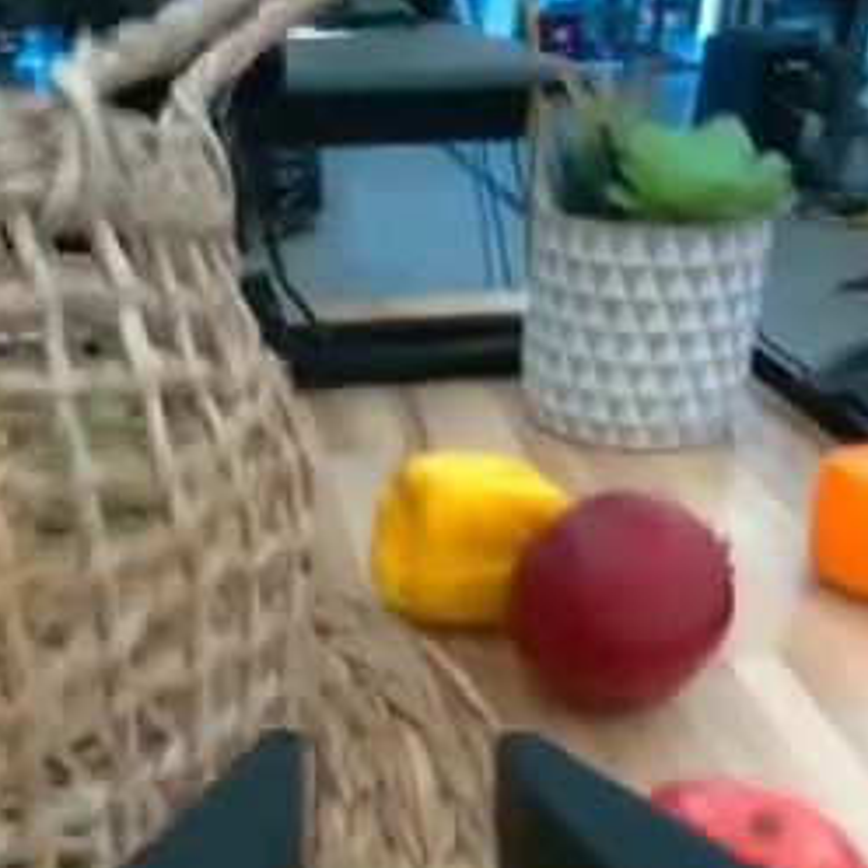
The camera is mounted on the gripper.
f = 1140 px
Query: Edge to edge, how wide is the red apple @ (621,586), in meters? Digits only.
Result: 0.083
